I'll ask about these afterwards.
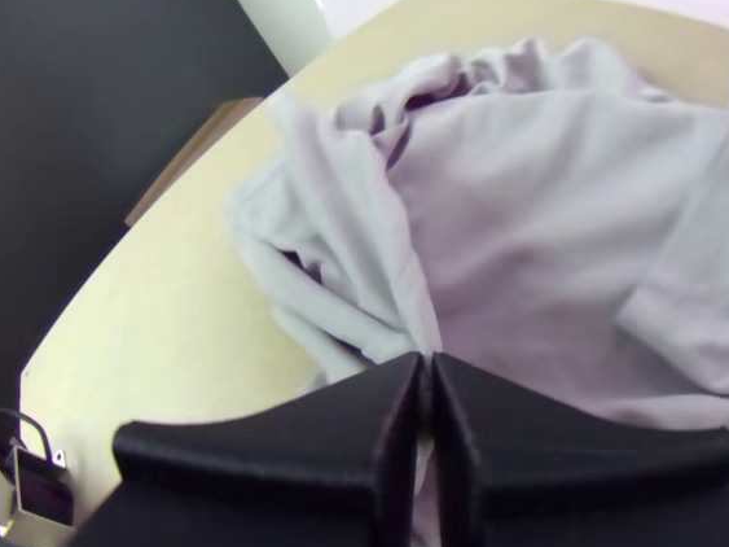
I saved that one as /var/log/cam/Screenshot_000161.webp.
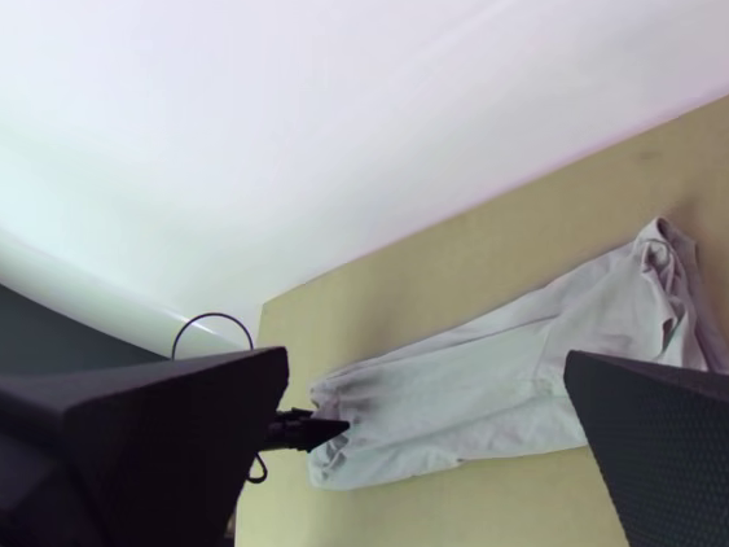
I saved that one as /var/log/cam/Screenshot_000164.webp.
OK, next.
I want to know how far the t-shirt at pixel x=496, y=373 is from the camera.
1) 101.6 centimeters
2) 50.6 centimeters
2
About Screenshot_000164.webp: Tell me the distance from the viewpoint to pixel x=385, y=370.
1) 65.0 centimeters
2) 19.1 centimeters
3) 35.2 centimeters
1
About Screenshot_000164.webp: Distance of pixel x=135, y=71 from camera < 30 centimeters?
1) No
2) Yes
1
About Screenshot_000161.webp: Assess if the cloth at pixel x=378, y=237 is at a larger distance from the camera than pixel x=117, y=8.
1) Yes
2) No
2
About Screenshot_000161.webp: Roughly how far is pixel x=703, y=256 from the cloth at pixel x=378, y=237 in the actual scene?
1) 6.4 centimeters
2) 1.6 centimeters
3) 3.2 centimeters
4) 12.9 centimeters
4
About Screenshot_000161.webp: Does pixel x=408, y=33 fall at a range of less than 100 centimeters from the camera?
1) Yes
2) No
1
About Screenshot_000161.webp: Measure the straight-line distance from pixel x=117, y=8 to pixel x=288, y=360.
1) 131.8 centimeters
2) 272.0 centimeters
1
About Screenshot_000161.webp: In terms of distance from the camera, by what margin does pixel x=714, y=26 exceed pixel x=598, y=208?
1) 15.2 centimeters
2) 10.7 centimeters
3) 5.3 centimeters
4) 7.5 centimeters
4
